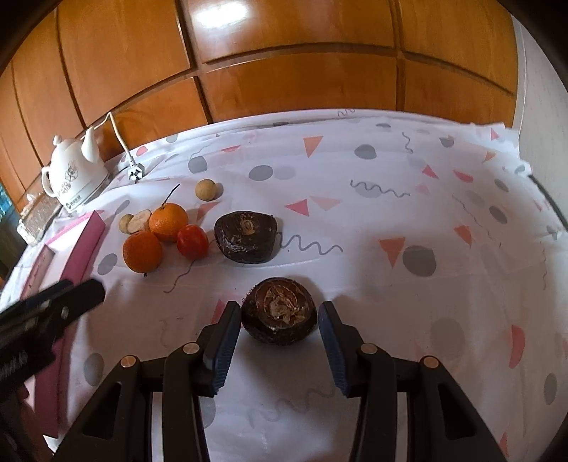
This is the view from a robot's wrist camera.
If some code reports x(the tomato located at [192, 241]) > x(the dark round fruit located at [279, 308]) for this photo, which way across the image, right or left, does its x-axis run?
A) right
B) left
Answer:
B) left
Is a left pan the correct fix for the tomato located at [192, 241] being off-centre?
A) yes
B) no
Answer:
A) yes
